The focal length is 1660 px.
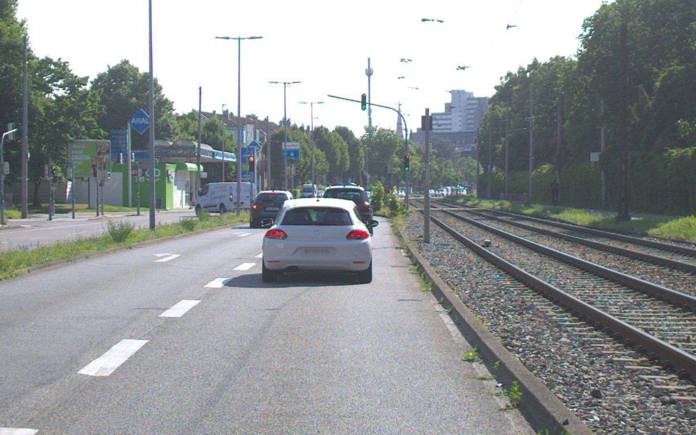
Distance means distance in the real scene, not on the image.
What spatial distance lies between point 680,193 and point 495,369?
64031 mm

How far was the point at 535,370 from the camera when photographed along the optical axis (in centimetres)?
1329

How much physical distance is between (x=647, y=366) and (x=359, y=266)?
1243 centimetres

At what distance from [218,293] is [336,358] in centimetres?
885

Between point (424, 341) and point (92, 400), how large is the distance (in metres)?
5.46

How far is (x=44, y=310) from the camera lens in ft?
66.4

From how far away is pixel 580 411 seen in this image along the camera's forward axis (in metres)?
11.0

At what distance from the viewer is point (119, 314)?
19.4m

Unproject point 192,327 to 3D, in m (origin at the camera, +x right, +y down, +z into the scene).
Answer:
(-1.70, 1.19, 18.10)

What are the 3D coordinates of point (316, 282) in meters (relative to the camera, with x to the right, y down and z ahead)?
(-0.51, 1.04, 26.49)

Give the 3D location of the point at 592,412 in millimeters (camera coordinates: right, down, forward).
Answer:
(1610, 1276, 10928)

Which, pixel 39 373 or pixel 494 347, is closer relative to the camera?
pixel 39 373

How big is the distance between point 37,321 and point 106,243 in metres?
19.8

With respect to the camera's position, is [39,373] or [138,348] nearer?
[39,373]

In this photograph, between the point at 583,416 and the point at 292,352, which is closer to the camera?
the point at 583,416

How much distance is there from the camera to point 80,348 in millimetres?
15483

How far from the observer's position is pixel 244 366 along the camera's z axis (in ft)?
46.9

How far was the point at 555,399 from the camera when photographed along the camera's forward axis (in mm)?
11232

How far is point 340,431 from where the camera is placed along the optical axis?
10.6 m

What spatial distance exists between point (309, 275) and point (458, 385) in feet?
42.8

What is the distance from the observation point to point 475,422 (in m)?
11.0

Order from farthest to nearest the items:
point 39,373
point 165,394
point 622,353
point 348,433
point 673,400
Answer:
point 622,353
point 39,373
point 165,394
point 673,400
point 348,433

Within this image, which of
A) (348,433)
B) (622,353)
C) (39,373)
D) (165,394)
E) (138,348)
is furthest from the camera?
(138,348)
